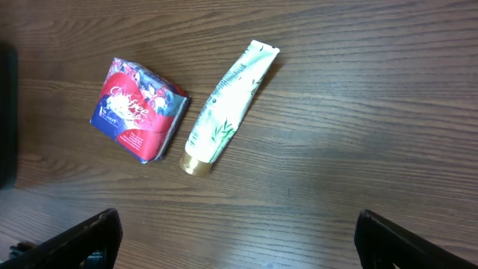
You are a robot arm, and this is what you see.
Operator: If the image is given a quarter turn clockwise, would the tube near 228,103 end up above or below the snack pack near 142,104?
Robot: below
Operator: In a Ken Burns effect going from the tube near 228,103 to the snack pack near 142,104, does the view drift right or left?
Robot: left
